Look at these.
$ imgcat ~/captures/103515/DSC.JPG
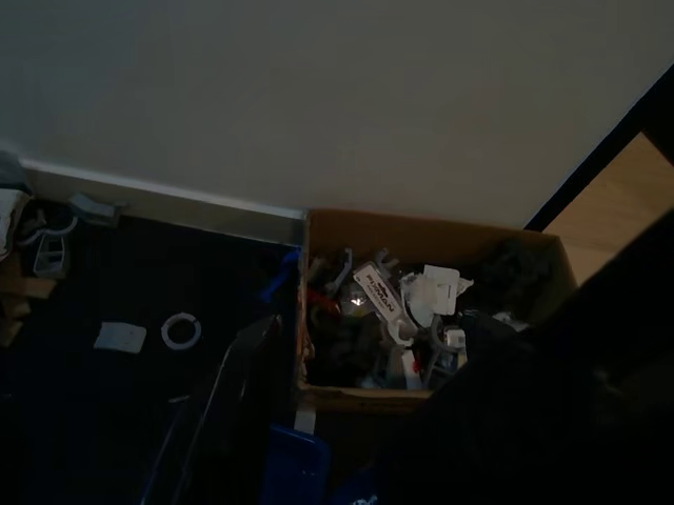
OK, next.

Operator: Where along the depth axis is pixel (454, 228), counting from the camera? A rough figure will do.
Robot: Around 0.63 meters
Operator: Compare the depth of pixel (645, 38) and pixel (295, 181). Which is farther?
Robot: Pixel (295, 181)
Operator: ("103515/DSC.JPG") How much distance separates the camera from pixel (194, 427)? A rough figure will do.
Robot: Around 0.07 meters
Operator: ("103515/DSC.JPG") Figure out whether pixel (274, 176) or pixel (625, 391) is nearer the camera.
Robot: Pixel (625, 391)
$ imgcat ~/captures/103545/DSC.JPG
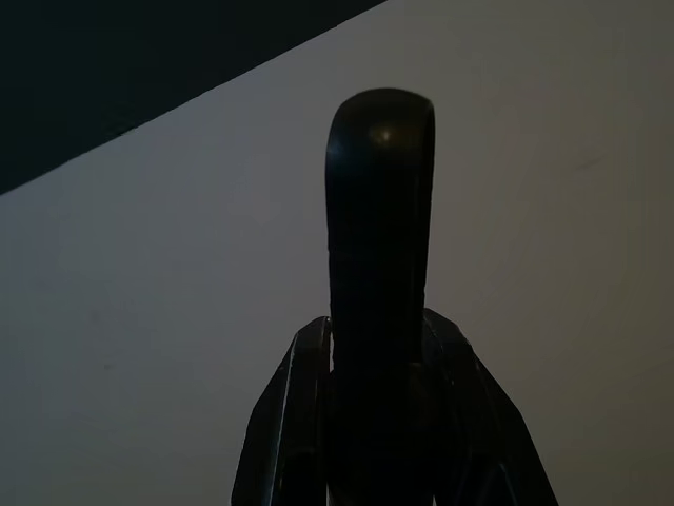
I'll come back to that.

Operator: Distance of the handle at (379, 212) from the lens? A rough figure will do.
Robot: Around 0.06 meters
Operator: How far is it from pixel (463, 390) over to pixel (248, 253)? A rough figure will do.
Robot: Around 0.40 meters
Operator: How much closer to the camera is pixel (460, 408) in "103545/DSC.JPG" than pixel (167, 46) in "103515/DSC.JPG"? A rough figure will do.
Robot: 0.38 meters
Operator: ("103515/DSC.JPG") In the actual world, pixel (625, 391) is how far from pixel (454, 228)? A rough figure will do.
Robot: Around 0.58 meters
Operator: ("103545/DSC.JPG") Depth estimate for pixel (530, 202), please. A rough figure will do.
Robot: Around 0.38 meters
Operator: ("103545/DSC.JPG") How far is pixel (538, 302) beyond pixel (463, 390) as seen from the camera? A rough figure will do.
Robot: Around 0.34 meters
